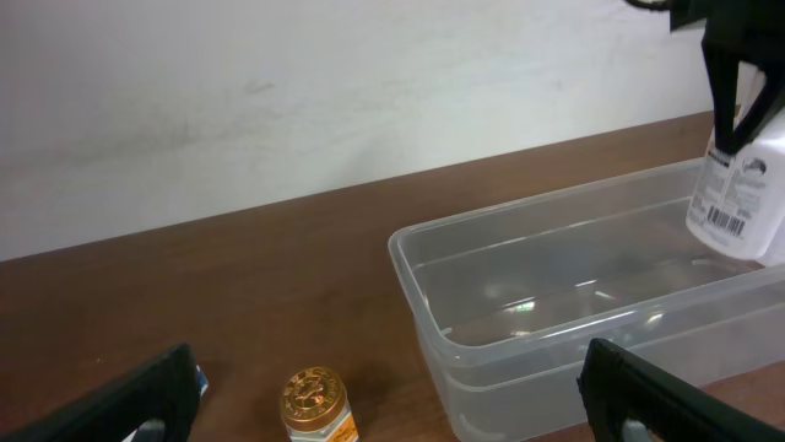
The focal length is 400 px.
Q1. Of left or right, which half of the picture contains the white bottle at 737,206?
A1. right

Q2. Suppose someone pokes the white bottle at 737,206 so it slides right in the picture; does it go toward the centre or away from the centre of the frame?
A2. away from the centre

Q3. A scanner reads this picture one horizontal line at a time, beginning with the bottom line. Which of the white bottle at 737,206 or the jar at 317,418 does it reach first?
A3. the jar

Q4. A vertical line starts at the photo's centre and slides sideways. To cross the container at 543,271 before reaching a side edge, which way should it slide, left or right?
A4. right

